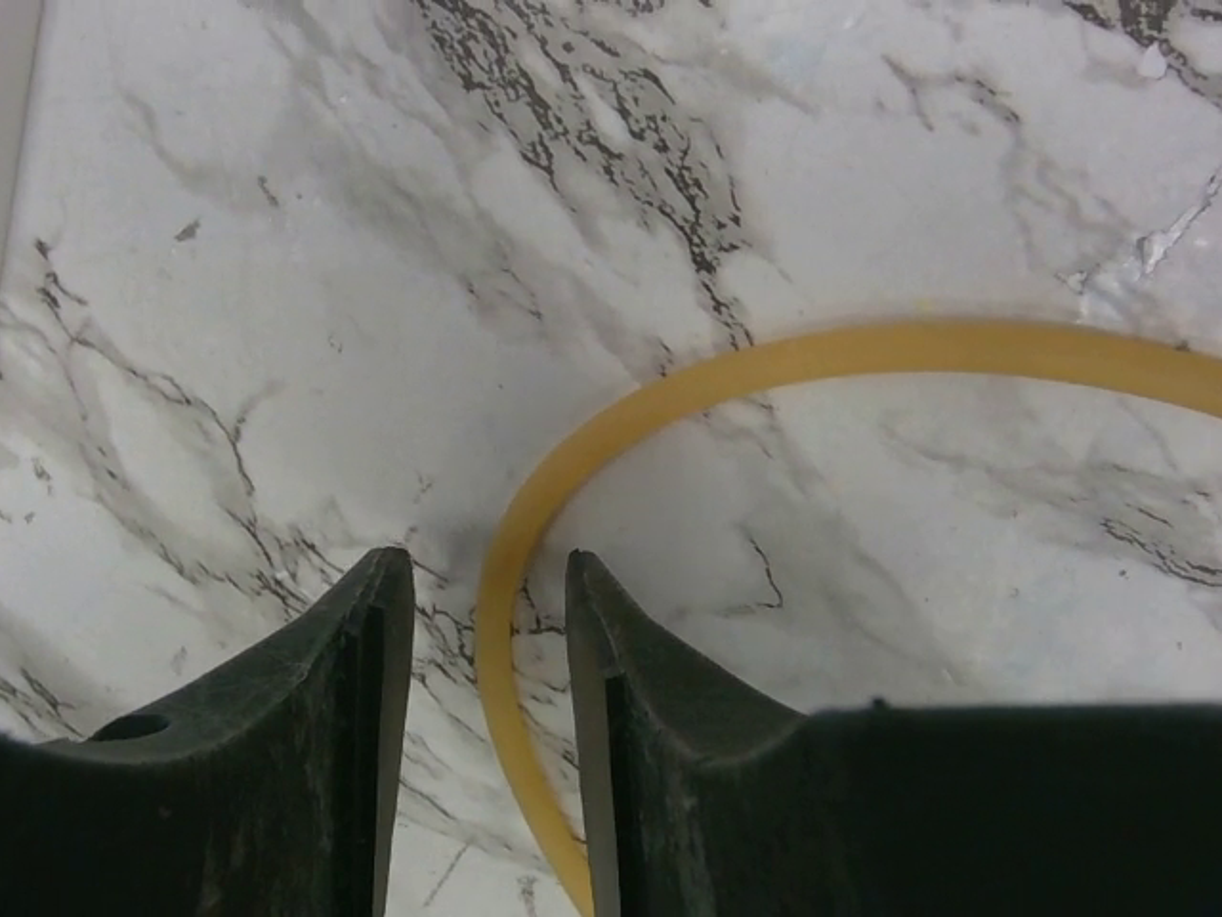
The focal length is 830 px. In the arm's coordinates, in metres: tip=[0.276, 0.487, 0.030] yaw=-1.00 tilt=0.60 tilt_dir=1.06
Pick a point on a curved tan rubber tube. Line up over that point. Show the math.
Curved tan rubber tube: at (1087, 358)
Spot straight below the gripper: (505, 545)
Error right in the picture: about 0.089 m
Error up in the picture: about 0.042 m
Picture right, in the arm's axes = (cos(yaw), sin(yaw)) = (cos(-1.00), sin(-1.00)) = (0.540, -0.841)
Picture up, in the arm's axes = (-sin(yaw), cos(yaw)) = (0.841, 0.540)
Move = error right * picture right + error up * picture up = 0.089 * (0.540, -0.841) + 0.042 * (0.841, 0.540) = (0.083, -0.052) m
New position = tip + move = (0.276, 0.487) + (0.083, -0.052) = (0.359, 0.435) m
Length of the move = sqrt(0.083^2 + (-0.052)^2) = 0.098 m
Lined up already (within 0.02 m)? 0.098 >= 0.02, so no
